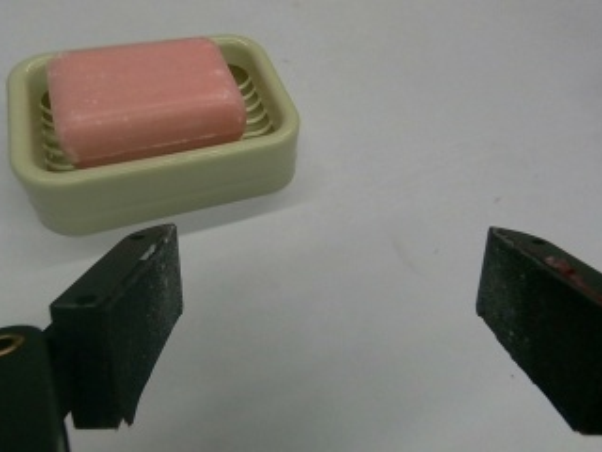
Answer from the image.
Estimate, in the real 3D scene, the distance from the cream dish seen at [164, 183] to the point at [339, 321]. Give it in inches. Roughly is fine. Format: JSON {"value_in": 4}
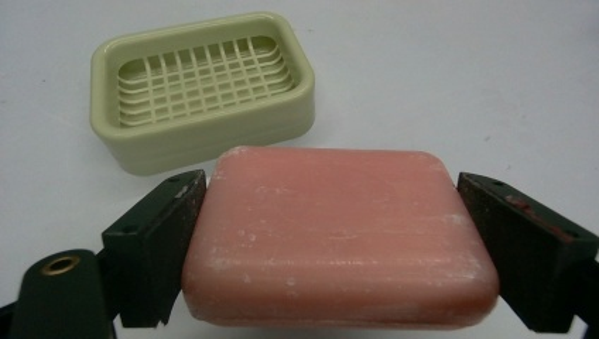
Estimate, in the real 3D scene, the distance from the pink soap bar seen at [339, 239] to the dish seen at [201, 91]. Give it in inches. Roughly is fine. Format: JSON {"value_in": 6}
